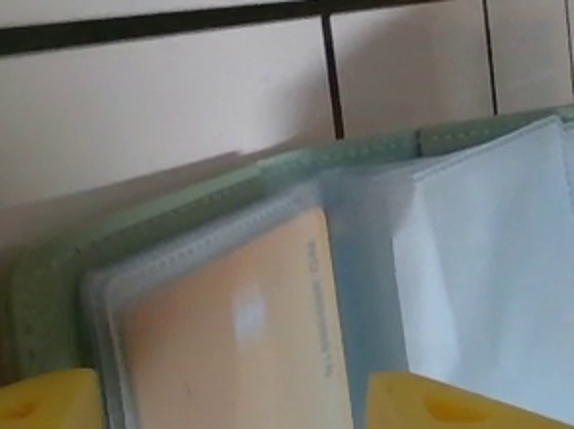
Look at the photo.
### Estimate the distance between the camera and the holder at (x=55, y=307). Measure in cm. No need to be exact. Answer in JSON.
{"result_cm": 10}

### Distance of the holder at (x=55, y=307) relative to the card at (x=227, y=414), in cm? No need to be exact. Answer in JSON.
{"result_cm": 3}

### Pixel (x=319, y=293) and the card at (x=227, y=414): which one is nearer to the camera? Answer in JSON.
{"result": "card at (x=227, y=414)"}

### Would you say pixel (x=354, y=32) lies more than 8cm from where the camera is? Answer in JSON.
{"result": true}

